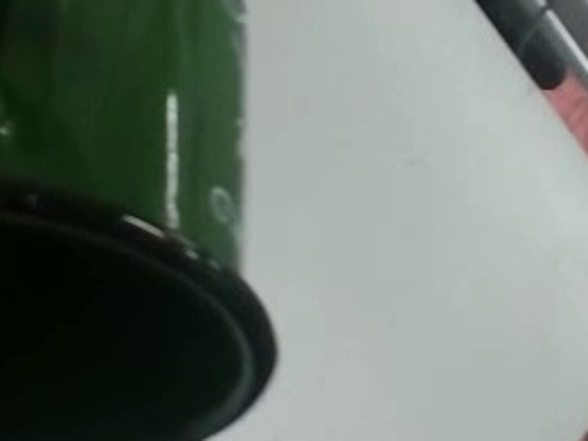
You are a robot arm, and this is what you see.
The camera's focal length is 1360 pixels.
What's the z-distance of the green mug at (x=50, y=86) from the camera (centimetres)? 19.3 cm.
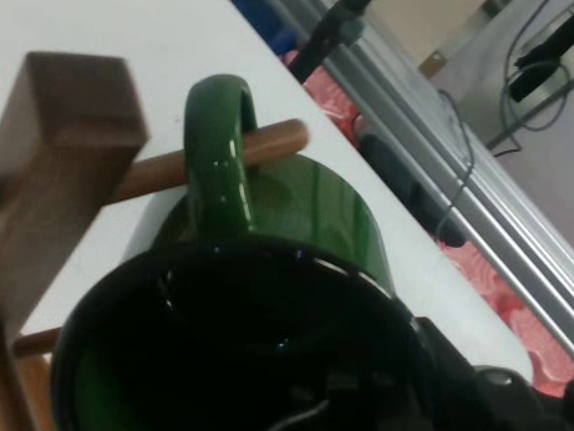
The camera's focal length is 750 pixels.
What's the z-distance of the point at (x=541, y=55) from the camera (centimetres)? 119.8 cm.
